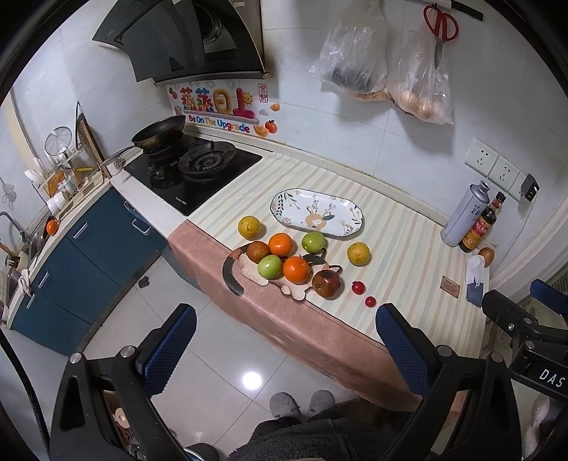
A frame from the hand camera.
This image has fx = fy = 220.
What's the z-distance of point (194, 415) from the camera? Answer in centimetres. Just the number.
84.8
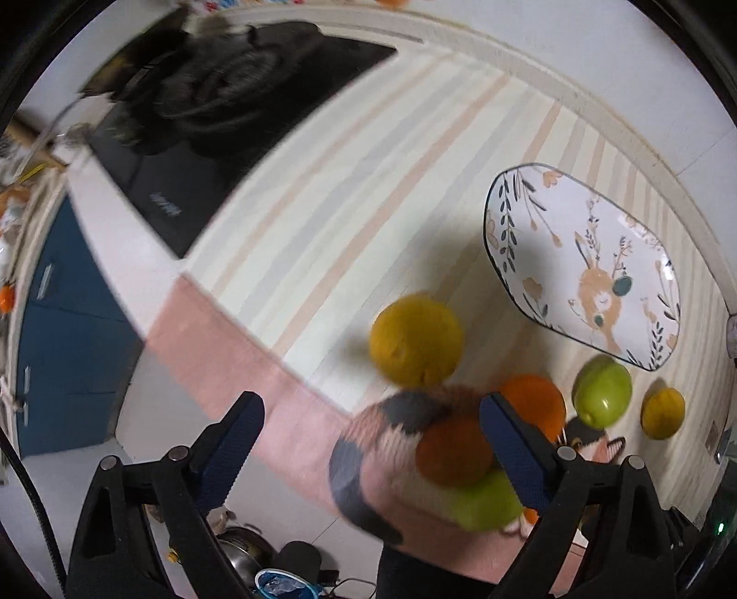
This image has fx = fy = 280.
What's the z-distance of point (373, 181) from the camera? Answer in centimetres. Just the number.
23.9
